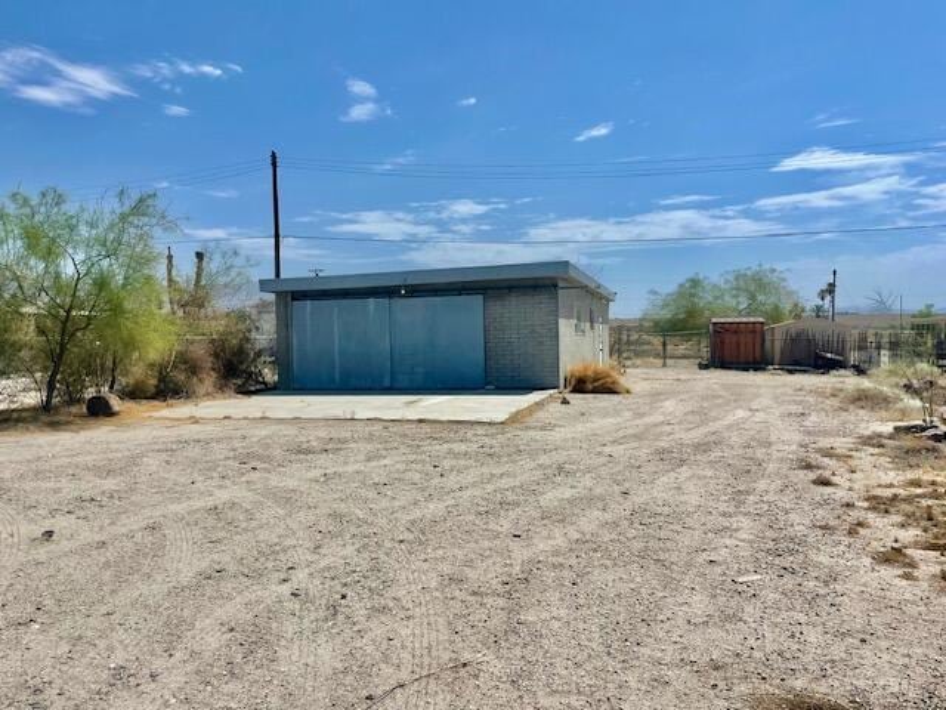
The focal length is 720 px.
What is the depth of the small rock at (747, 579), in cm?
475.8
